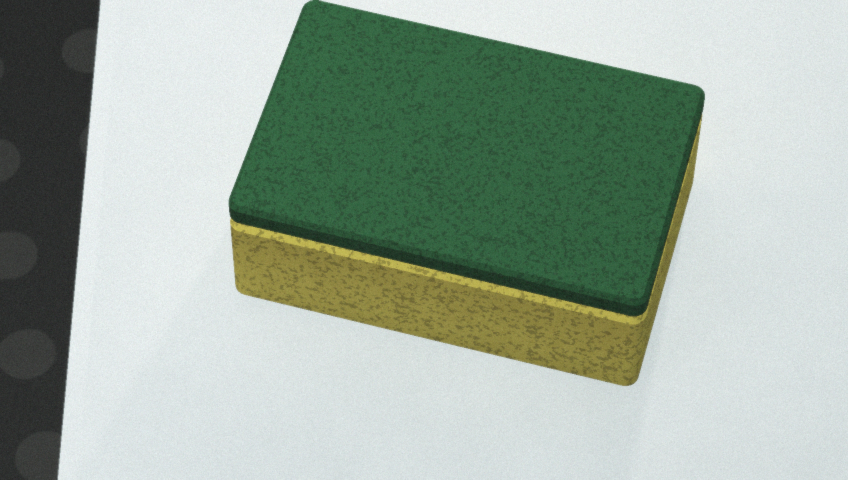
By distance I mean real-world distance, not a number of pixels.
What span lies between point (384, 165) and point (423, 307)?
1.21 inches

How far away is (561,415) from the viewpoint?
62.2 cm

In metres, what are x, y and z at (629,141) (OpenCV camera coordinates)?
(0.042, -0.020, 0.620)

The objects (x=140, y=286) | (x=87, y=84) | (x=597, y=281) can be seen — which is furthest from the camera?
(x=87, y=84)

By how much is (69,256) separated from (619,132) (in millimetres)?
638

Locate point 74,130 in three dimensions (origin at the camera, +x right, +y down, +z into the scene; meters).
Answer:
(-0.147, -0.046, 1.266)

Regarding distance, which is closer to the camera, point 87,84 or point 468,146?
point 468,146

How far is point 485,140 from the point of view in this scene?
62.0 centimetres

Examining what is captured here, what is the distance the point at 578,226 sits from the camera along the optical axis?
0.608 m

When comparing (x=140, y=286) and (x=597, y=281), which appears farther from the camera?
(x=140, y=286)

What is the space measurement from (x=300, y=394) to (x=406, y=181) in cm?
5.1

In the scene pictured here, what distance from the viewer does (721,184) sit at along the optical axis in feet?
2.150

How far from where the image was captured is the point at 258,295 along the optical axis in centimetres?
63.5

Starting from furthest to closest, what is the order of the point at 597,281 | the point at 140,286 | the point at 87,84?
the point at 87,84 → the point at 140,286 → the point at 597,281

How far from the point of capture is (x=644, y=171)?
61.6cm

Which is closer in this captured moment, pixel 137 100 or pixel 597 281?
pixel 597 281

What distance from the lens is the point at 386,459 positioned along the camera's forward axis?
0.616 m

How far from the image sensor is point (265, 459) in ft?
2.021

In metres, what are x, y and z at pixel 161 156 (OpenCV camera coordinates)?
(-0.058, -0.018, 0.659)

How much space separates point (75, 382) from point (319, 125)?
0.243 feet

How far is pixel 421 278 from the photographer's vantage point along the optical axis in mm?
612

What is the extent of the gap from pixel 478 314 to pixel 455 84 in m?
0.049

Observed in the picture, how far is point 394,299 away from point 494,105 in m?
0.045
